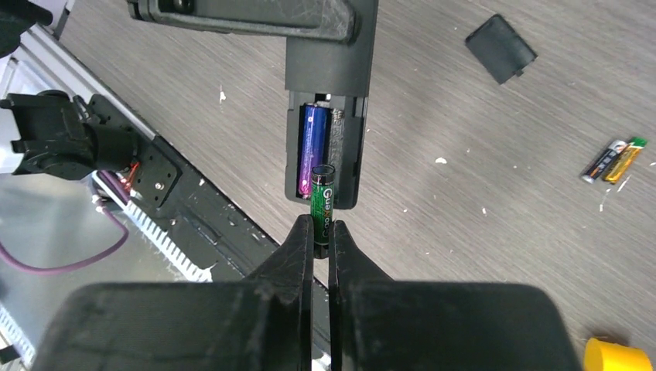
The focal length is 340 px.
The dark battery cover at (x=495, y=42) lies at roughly 0.314 m from the camera.
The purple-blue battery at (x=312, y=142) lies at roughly 0.157 m from the camera.
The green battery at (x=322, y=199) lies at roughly 0.135 m from the camera.
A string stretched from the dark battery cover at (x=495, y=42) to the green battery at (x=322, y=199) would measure 0.279 m.
